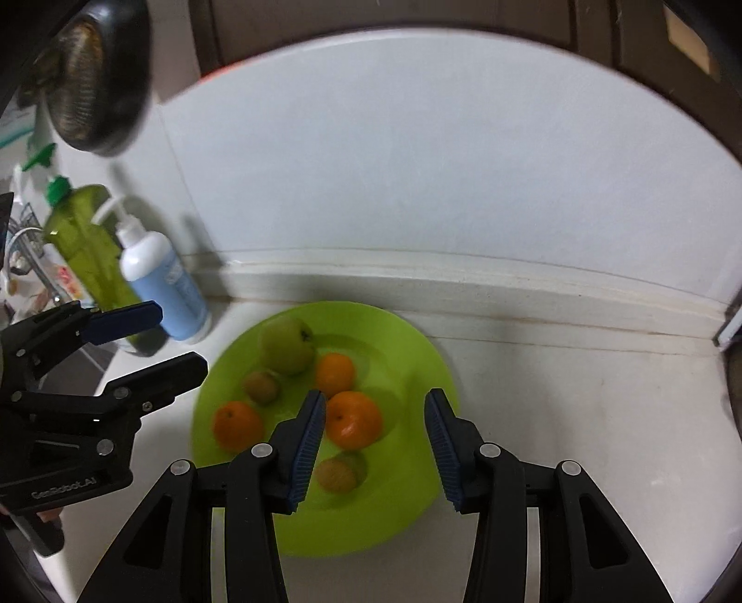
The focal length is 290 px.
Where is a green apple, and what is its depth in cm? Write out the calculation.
Location: (286, 346)
Opposite edges: (279, 315), (293, 376)
Size in pixels = √((293 − 279)² + (376 − 315)²) = 63 px
Real size ≈ 5.1 cm
Depth = focal length × real size / size in pixels = 290 × 5.1 / 63 = 23.5 cm
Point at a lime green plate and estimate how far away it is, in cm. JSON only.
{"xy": [408, 339], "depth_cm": 24.0}
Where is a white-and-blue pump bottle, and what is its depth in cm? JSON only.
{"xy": [163, 283], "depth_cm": 21.8}
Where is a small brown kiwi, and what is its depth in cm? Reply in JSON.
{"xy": [261, 388], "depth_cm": 21.5}
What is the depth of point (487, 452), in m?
0.074
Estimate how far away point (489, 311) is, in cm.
26.5
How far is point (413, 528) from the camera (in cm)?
15.7
